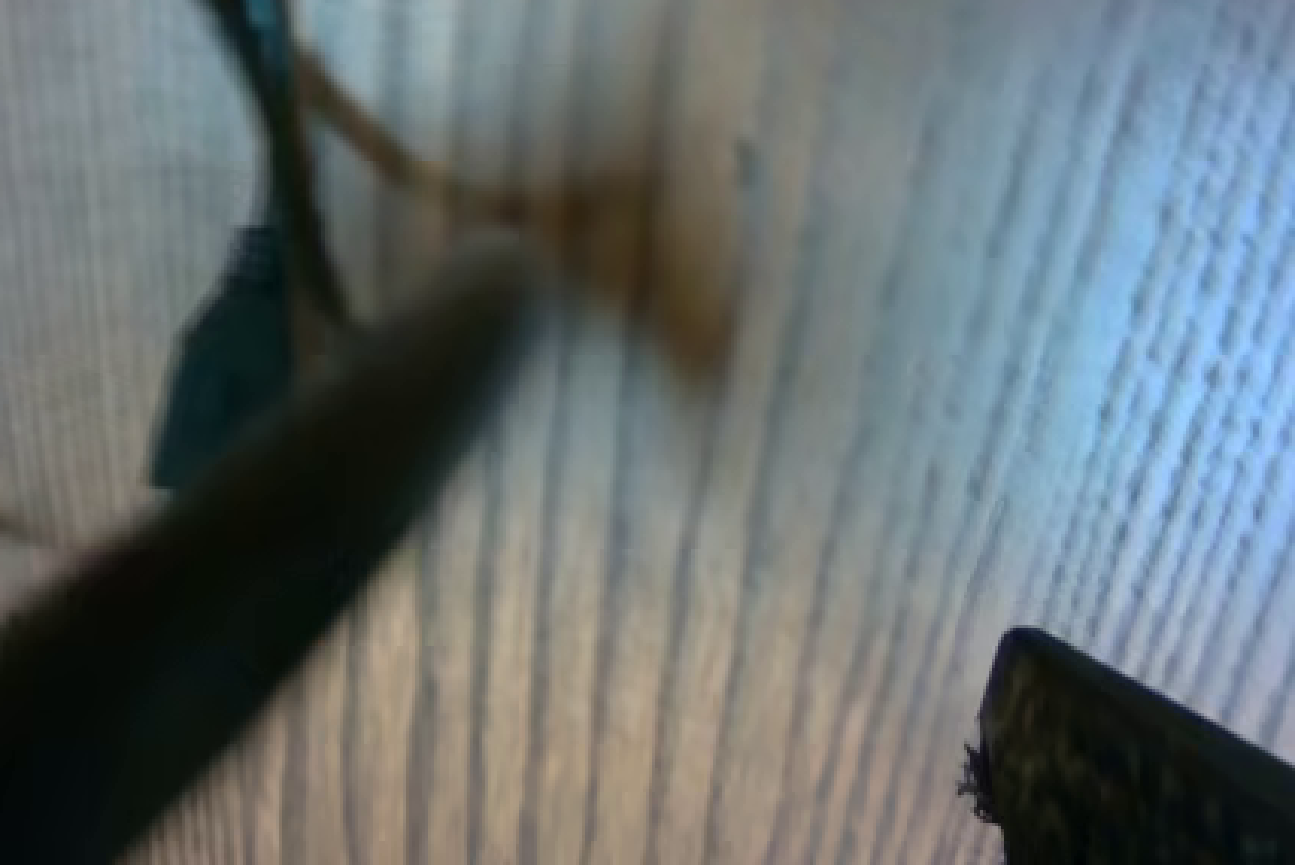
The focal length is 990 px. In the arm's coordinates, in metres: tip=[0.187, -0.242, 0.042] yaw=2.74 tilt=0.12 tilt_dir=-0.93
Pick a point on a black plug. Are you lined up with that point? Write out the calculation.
Black plug: at (232, 374)
Where the gripper would land: (547, 431)
Error right in the image ≈ -0.046 m
Error up in the image ≈ 0.006 m
Image right, in the arm's axes = (cos(yaw), sin(yaw)) = (cos(2.74), sin(2.74)) = (-0.920, 0.391)
Image up, in the arm's axes = (-sin(yaw), cos(yaw)) = (-0.391, -0.920)
Move = error right × image right + error up × image up = -0.046 × (-0.920, 0.391) + 0.006 × (-0.391, -0.920) = (0.040, -0.024) m
Goal = tip + move = (0.187, -0.242) + (0.040, -0.024) = (0.227, -0.266) m
Length of the move = √(0.040² + (-0.024)²) = 0.047 m
Lined up (within 0.02 m)? 0.047 ≥ 0.02, so no
